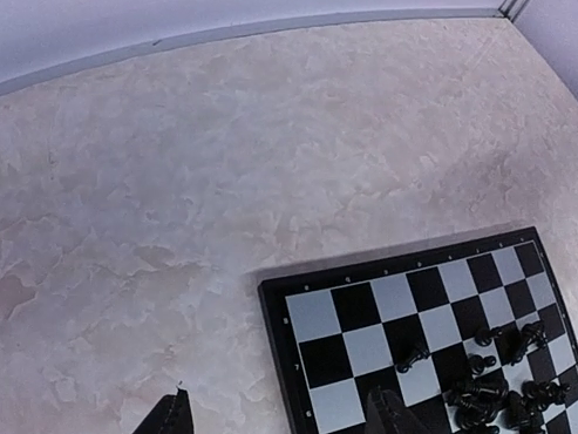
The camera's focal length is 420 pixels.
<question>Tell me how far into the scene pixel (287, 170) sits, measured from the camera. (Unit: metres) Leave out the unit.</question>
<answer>0.342</answer>
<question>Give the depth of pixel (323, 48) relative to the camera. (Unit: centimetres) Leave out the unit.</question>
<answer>42.5</answer>
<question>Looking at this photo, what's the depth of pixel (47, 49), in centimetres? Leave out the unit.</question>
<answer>33.9</answer>
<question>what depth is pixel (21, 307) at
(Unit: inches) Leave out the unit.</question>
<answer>9.5</answer>
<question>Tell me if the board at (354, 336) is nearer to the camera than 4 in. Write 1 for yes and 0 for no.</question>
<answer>0</answer>
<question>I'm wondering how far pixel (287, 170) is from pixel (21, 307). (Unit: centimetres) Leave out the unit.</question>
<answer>23.3</answer>
